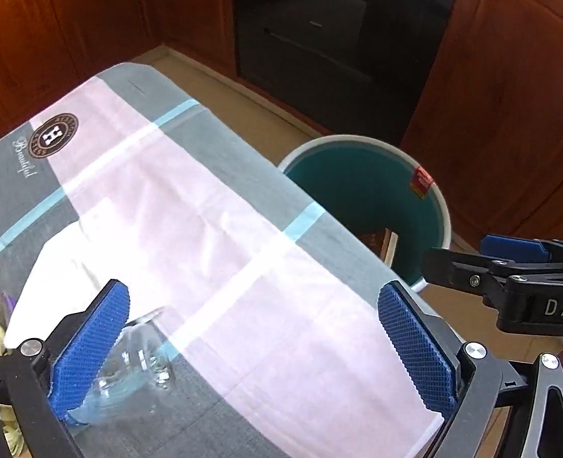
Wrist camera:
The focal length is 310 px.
Figure out whether the spot at pixel (318, 451) or the spot at pixel (17, 48) is nearer the camera.
the spot at pixel (318, 451)
What's the camera's distance to the spot at pixel (371, 185), in meters?
~0.460 metres
distance from camera to the spot at pixel (439, 65), in meters?
~0.498 metres
Is it the case that the spot at pixel (301, 403) is closer to the camera than the spot at pixel (65, 44)? Write 1 for yes and 0 for no.
1
need distance the spot at pixel (318, 451) to the spot at pixel (17, 48)
(Unit: meters)
~1.311 metres
what is distance of the spot at pixel (275, 151) to the camera
(Unit: meters)
~0.946 metres
